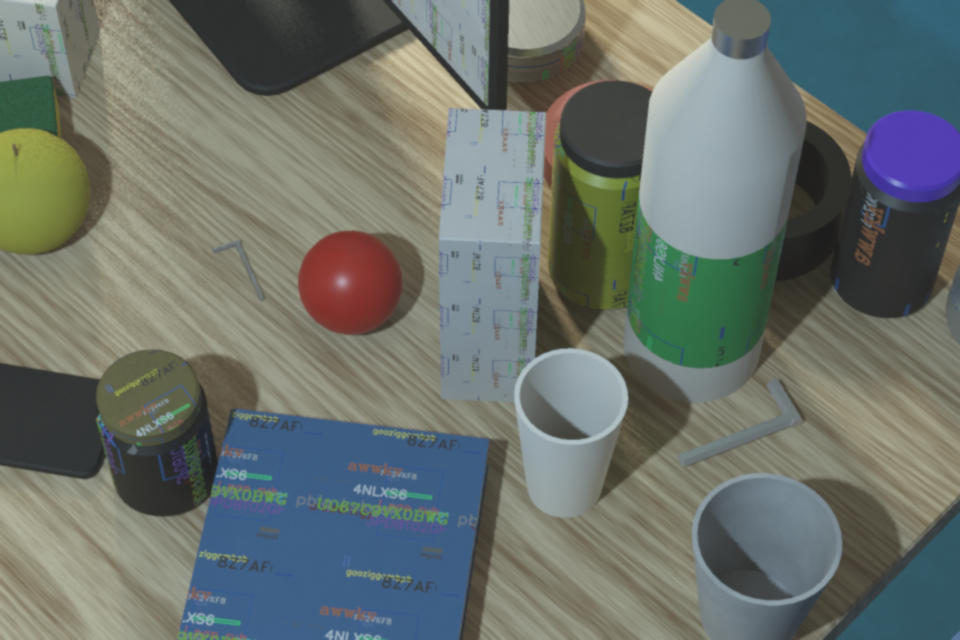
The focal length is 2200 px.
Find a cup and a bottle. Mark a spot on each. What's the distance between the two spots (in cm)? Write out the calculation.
Cup: at (568, 411), depth ≈ 133.3 cm
Bottle: at (712, 210), depth ≈ 122.8 cm
Difference in the image plane ≈ 13.9 cm
Depth difference = 133.3 − 122.8 = 10.5 cm
Total distance = √(difference in the image plane² + depth difference²) = √(13.9² + 10.5²) = 17.4 cm
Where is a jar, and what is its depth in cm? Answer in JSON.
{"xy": [898, 214], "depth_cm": 133.4}
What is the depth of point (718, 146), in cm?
119.3
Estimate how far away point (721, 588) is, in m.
1.215
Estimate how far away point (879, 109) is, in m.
2.541
